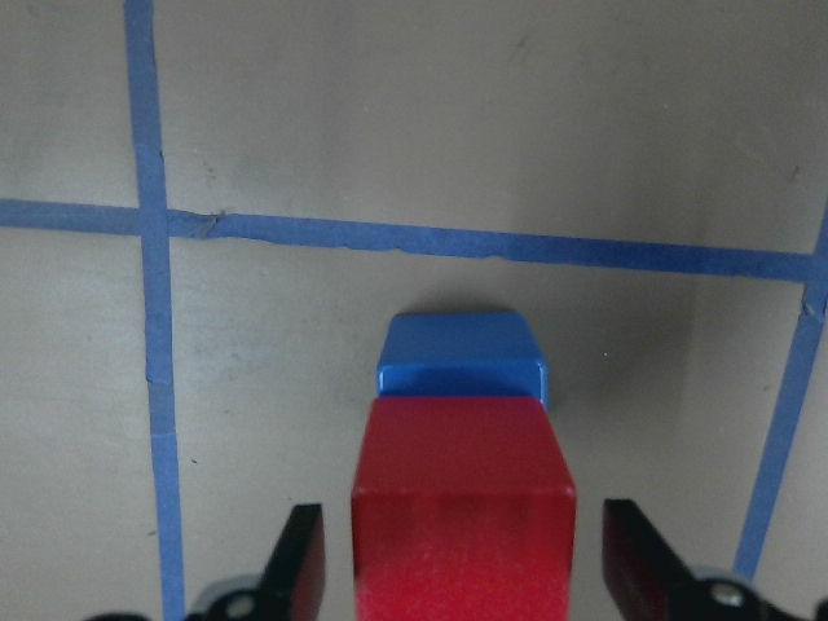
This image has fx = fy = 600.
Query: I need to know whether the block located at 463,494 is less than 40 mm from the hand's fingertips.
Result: Yes
